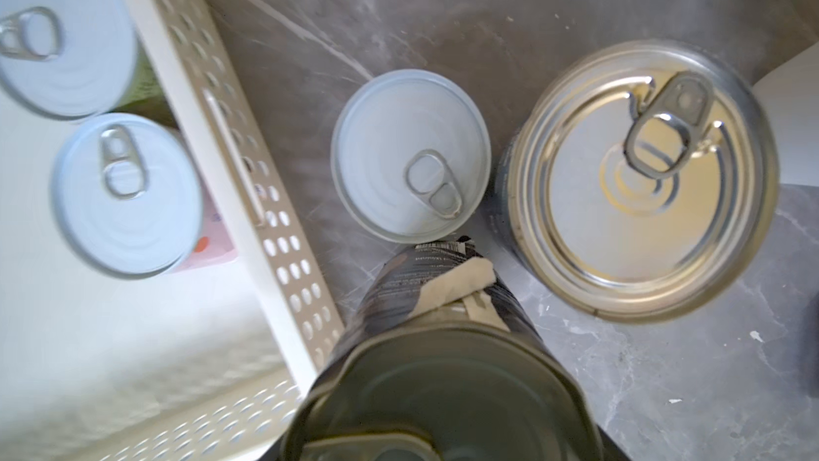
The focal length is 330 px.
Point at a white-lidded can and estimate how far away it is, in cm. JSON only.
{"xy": [409, 155], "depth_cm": 15.6}
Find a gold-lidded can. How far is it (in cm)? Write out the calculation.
Position in the image: (641, 178)
Endpoints: (532, 110), (753, 256)
Size in pixels = sqrt((753 - 532)**2 + (256 - 110)**2) = 265 px
Physical size ~ 8.4 cm
Distance from the camera = focal length * physical size / size in pixels = 330 * 8.4 / 265 = 10.5 cm
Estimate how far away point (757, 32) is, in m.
0.200
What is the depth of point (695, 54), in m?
0.100
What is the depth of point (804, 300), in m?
0.217
